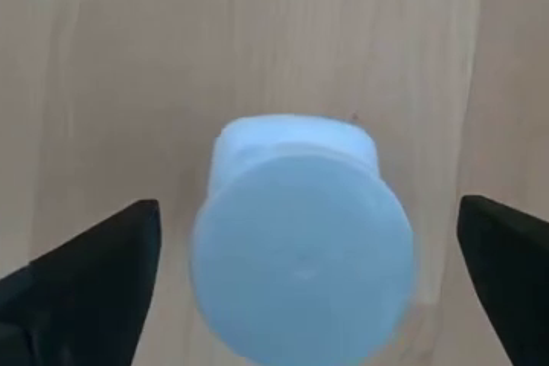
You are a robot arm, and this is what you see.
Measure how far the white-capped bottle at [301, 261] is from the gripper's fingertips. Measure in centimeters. Measured at the fingertips, my distance to the white-capped bottle at [301, 261] is 3 centimeters.
